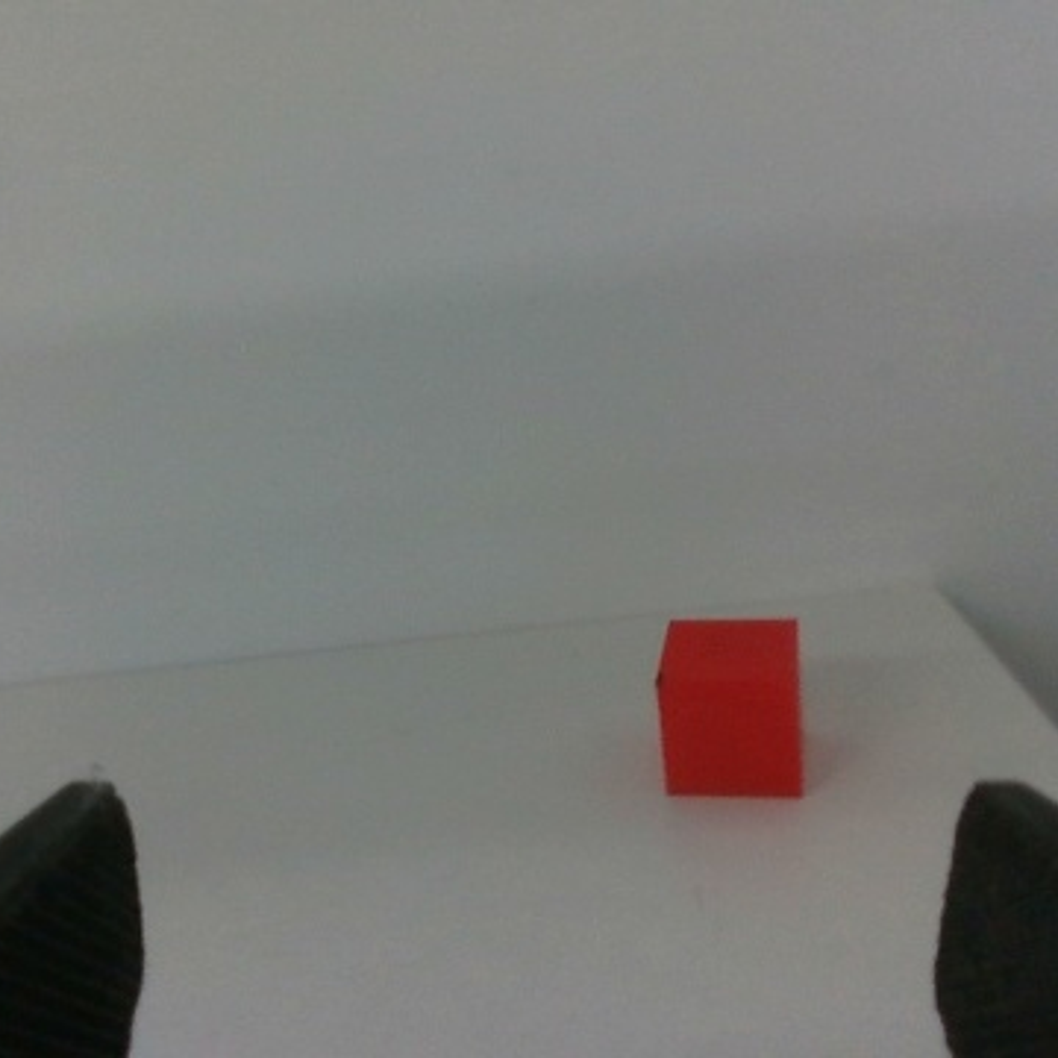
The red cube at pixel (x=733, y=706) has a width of 2.0 in.
